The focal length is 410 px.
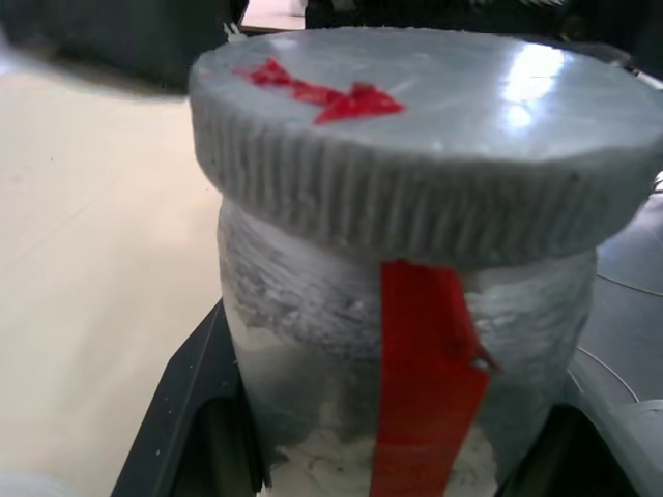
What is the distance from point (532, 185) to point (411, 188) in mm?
14

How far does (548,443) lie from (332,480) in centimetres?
3.3

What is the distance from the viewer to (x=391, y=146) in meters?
0.046

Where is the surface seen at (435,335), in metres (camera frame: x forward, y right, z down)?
(0.055, 0.014, 0.012)

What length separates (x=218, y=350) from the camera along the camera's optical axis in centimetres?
6.5

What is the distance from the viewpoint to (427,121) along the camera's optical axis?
50 mm

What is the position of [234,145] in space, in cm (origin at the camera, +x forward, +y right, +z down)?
(5.3, -1.3, -1.4)

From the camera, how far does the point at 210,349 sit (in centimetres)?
6.6

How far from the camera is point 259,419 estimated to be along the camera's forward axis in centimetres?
6.1

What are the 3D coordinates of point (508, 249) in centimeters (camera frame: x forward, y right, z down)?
(5.0, 2.2, 0.0)

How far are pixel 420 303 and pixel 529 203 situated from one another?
0.71 inches

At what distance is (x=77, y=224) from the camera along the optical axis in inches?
12.78

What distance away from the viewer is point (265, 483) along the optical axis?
6.8cm

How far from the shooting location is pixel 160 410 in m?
0.057

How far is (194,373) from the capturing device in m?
0.062

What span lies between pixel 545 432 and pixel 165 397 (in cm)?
5.7

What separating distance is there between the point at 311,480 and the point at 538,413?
35 mm

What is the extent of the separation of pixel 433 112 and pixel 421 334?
2.9 centimetres
